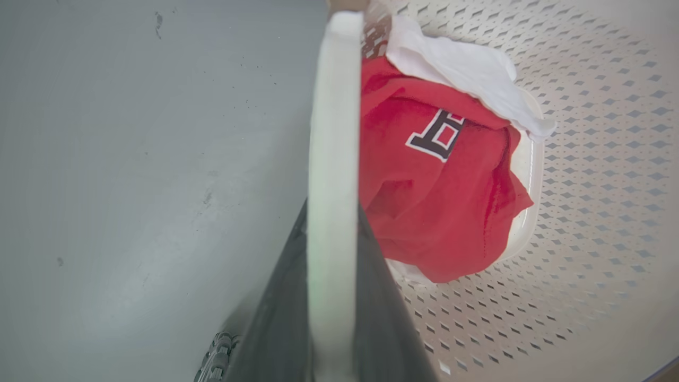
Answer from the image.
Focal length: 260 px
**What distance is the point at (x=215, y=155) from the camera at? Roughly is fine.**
42 centimeters

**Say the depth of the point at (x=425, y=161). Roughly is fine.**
18 centimeters

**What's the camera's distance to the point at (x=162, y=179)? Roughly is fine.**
40 centimeters

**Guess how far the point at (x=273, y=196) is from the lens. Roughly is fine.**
44 centimeters

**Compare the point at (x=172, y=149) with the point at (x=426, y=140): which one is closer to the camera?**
the point at (x=426, y=140)

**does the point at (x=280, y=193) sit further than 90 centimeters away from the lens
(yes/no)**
no

